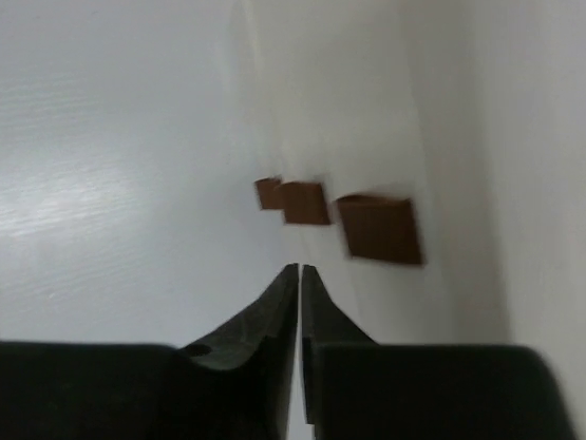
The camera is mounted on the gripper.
1. Estimate the distance between the camera and the surface at (27, 226). In centimetres, please. Format: JSON
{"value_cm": 28.7}
2. Give an estimate of the distance between the surface at (27, 226) and the surface at (247, 42). In centimetres, please. Format: JSON
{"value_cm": 20.0}
3. So how far away from us is the surface at (69, 156) in this picture in centimetres? Format: JSON
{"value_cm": 28.8}
4. Length of the straight line joining the surface at (242, 136) and the surface at (184, 320) in centimetres? Format: JSON
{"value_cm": 14.7}
